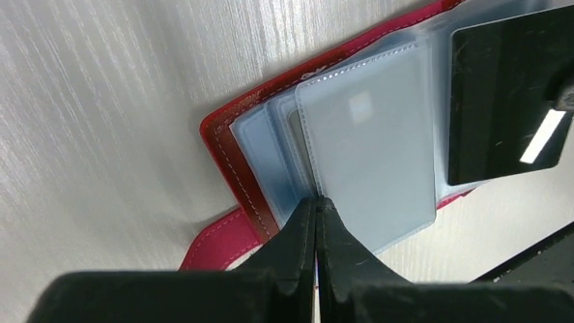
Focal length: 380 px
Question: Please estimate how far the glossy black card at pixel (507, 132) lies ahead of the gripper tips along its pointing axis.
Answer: 3.5 centimetres

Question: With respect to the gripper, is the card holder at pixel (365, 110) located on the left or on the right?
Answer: right

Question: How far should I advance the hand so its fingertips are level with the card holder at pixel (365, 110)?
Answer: 2.0 centimetres

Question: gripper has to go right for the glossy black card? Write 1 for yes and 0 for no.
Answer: 1

